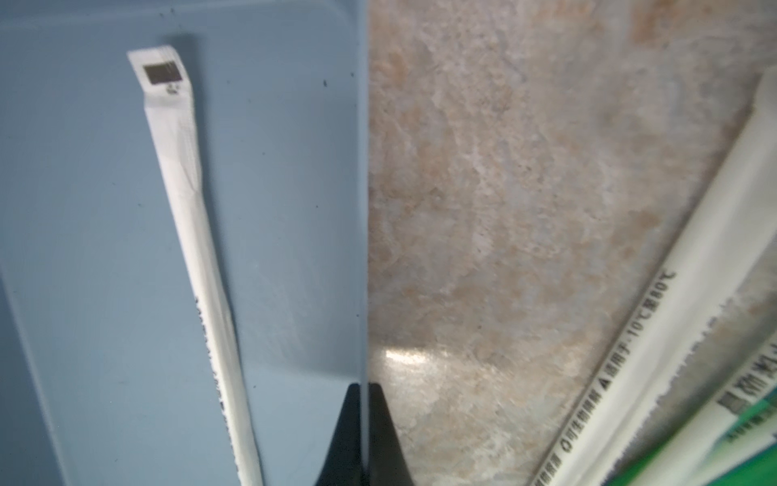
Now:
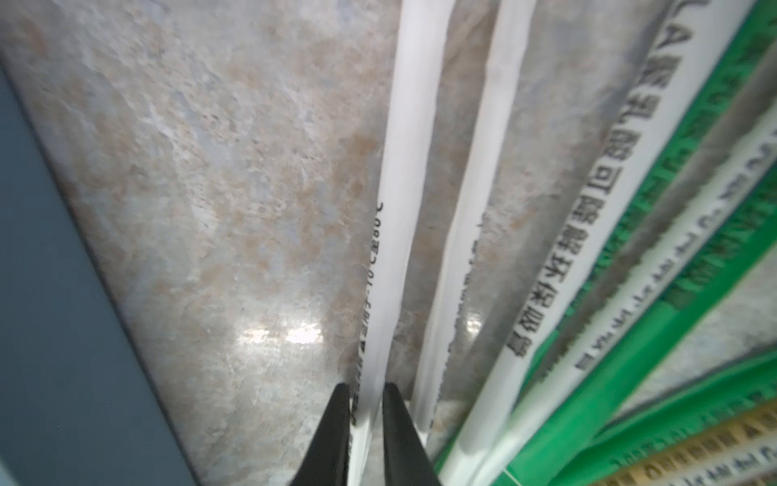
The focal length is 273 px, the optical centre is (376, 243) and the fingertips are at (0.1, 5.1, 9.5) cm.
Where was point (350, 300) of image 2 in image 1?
[582, 340]
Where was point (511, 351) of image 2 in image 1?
[725, 409]
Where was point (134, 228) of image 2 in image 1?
[410, 238]
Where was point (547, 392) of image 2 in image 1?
[733, 452]
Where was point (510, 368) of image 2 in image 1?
[717, 423]
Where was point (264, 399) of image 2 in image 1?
[463, 408]
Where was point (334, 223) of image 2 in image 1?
[595, 275]
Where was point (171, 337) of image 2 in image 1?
[398, 337]
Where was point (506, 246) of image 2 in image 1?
[738, 326]
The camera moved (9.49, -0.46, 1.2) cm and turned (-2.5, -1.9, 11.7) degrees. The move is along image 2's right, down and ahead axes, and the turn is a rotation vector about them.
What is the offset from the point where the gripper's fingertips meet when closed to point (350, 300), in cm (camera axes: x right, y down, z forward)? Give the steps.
In image 1: (582, 340)
Lens distortion: small
Corrected for the turn = (582, 340) rotated by (2.5, 1.9, -11.7) degrees = (609, 284)
Disparity in x = 609 - 350 = 259 px
Pixels from centre = 609 - 376 = 233 px
Depth = (focal length * move right - pixels from centre * move ahead) / disparity = (273 * 9.49 - 233 * 1.2) / 259 = (2590.77 - 279.6) / 259 = 2311.17 / 259 = 8.9 cm
Right of the camera = (x - centre x) * depth / focal length = (350 - 376) * 8.9 / 273 = -0.8 cm
Down from the camera = (y - centre y) * depth / focal length = (300 - 243) * 8.9 / 273 = 1.9 cm
From the fingertips = (right, down, depth) - fingertips = (-0.8, 1.9, 8.9) - (0.1, 5.1, 9.5) = (-0.9, -3.2, -0.6) cm
Between the fingers? no
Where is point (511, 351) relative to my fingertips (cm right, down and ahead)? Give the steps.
In image 1: (725, 409)
Lens distortion: small
Corrected for the turn = (725, 409) rotated by (2.5, 1.9, -11.7) degrees = (769, 324)
Disparity in x = 769 - 511 = 258 px
Pixels from centre = 769 - 376 = 393 px
Depth = (focal length * move right - pixels from centre * move ahead) / disparity = (273 * 9.49 - 393 * 1.2) / 258 = (2590.77 - 471.6) / 258 = 2119.17 / 258 = 8.2 cm
Right of the camera ≈ 4.1 cm
Down from the camera ≈ 3.1 cm
From the fingertips = (right, down, depth) - fingertips = (4.1, 3.1, 8.2) - (0.1, 5.1, 9.5) = (4.0, -2.0, -1.3) cm
Between the fingers? no
